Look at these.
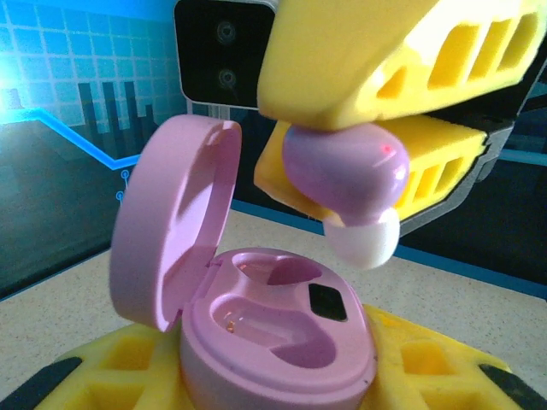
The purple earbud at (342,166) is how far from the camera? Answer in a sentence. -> That's 47 mm.
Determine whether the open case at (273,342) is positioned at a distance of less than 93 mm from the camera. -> Yes.
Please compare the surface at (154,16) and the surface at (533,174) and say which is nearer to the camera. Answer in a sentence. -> Pretty sure it's the surface at (533,174).
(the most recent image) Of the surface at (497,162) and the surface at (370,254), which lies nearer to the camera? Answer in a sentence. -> It looks like the surface at (370,254) is nearer.
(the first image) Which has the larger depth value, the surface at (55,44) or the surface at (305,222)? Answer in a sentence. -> The surface at (305,222) is further away.
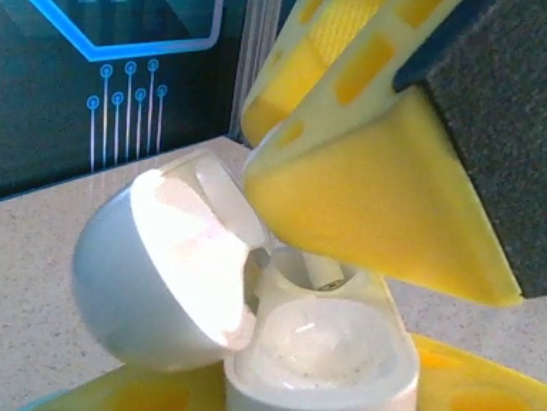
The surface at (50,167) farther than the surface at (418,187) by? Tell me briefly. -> Around 637 mm deeper.
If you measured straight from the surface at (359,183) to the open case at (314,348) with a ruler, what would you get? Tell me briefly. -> Straight line: 20 mm.
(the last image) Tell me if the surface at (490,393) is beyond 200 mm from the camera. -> No.
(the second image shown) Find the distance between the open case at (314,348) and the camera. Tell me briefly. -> Around 61 mm.
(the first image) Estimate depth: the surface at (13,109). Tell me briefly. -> 470 mm from the camera.
